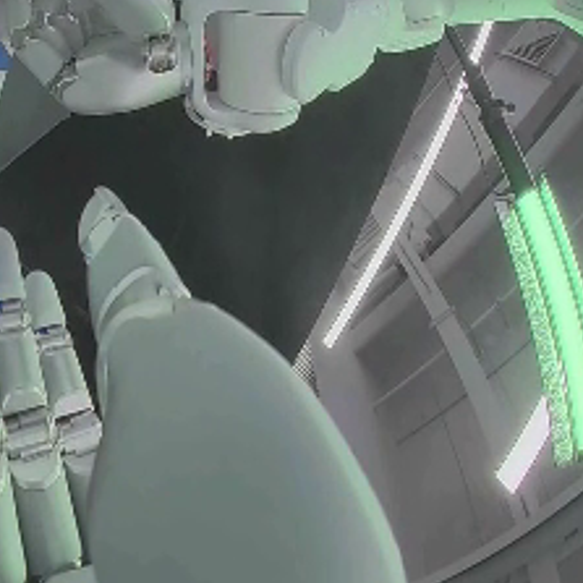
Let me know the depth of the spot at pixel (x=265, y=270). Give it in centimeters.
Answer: Somewhere near 134.9 cm.
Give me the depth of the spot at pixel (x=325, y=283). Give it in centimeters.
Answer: Close to 151.8 cm.
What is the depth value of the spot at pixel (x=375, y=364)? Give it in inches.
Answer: 122.0 in from the camera.
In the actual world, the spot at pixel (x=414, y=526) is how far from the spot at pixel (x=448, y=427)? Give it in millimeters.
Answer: approx 676 mm
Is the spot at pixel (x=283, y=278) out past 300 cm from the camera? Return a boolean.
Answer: false
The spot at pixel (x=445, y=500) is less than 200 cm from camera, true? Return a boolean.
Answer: false
